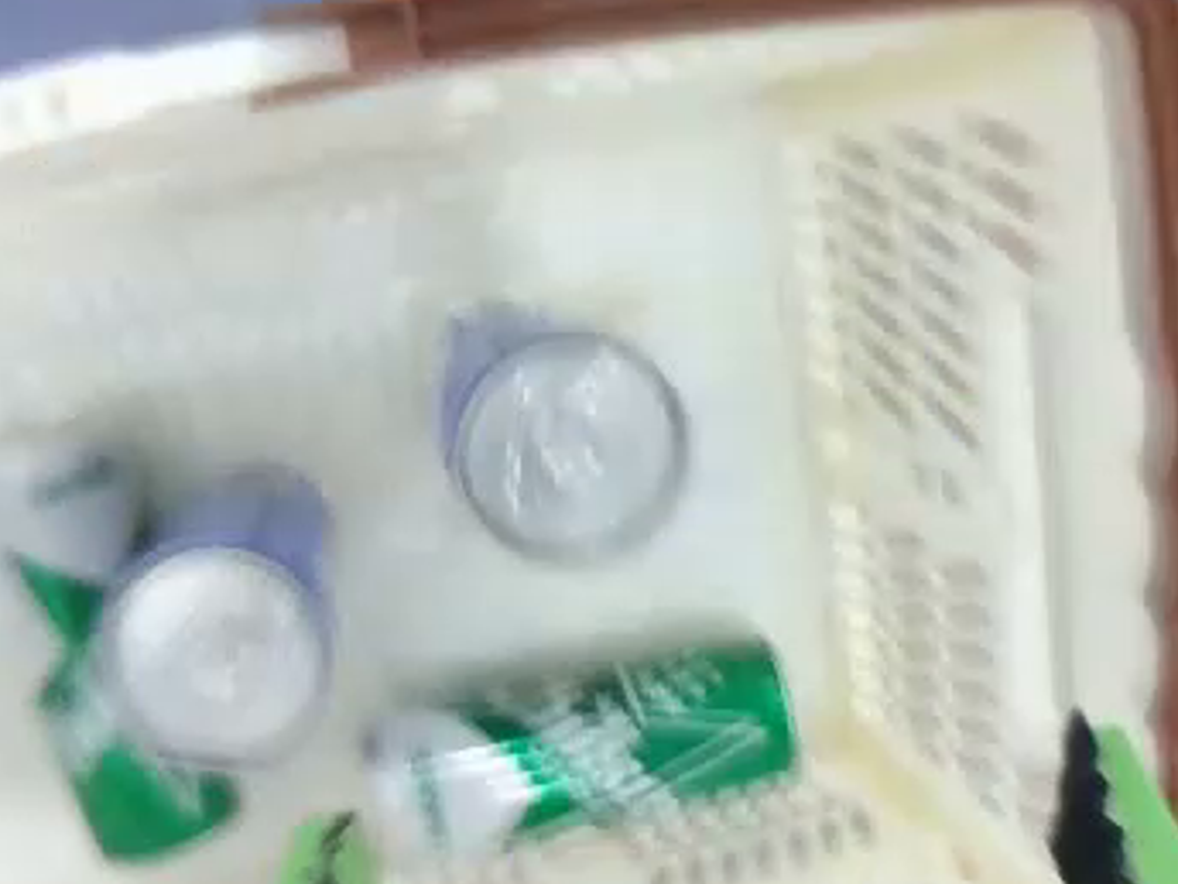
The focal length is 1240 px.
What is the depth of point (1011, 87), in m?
0.25
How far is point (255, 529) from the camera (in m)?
0.28
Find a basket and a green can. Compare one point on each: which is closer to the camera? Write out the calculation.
Basket: pixel (874, 186), depth ≈ 32.8 cm
Green can: pixel (549, 752), depth ≈ 36.6 cm
Depths: 32.8 < 36.6
Closer to the camera: basket
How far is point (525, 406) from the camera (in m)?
0.37
